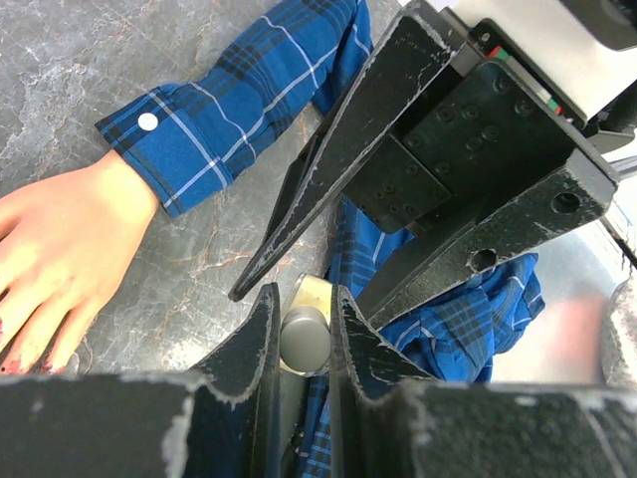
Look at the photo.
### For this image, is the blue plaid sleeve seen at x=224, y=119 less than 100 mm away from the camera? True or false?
False.

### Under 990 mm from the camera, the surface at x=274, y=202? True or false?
True.

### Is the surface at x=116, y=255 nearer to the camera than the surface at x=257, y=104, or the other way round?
The surface at x=116, y=255.

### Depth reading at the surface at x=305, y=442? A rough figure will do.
337 mm.

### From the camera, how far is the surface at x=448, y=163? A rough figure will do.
162 mm.

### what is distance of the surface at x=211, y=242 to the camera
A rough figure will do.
351 mm.

